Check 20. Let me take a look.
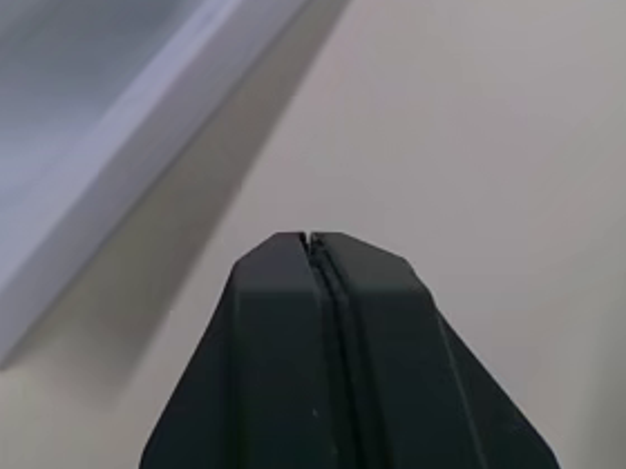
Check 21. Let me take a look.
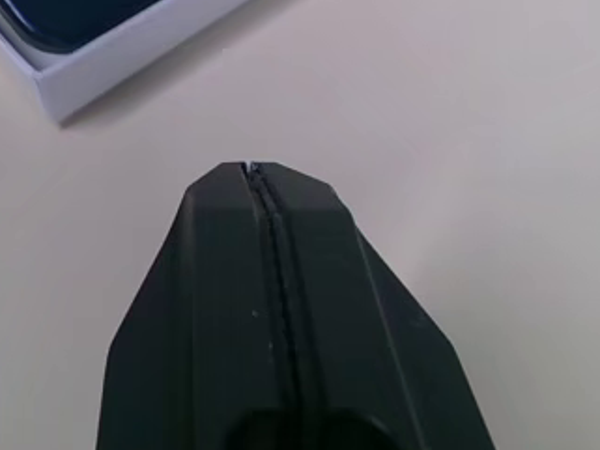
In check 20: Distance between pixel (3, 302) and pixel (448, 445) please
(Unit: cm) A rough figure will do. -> 14
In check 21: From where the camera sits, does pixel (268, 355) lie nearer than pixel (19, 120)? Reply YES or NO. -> YES
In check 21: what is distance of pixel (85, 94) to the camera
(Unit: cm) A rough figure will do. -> 17
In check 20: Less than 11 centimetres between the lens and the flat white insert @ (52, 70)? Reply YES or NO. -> NO
